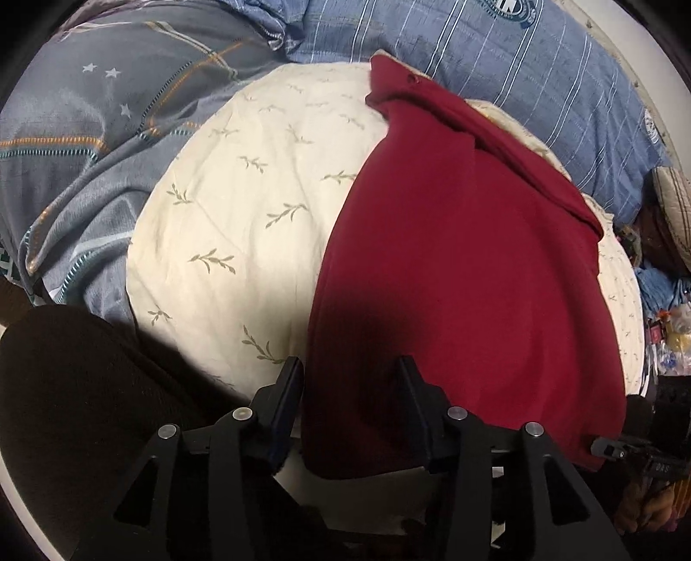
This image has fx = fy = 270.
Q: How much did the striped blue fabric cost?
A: The photo can't tell me what the striped blue fabric cost.
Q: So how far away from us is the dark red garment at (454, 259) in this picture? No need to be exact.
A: 6 inches.
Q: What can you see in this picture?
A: I can see a dark red garment, a cream leaf-print cloth, blue patterned and striped fabric, something dark at the lower left, black gripper fingers, and part of a hand at the lower right.
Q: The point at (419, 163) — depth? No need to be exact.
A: 6 inches.
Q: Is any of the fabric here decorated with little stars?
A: Yes, there are small pale stars on some of the fabric.
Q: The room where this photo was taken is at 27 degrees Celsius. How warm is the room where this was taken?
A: The room is at 27 degrees Celsius.
